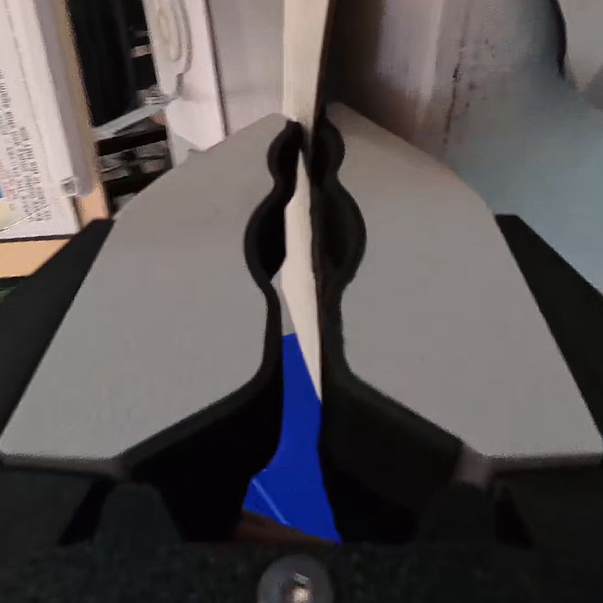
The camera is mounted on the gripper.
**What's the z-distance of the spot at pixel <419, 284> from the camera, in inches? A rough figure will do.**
3 inches

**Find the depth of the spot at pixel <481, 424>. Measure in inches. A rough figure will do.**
3 inches

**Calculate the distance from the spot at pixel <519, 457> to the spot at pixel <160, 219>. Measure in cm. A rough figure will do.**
6 centimetres

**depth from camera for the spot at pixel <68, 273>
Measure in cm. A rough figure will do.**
9 centimetres

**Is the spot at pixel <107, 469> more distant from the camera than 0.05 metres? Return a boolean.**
true

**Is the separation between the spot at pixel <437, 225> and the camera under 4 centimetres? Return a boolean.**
false

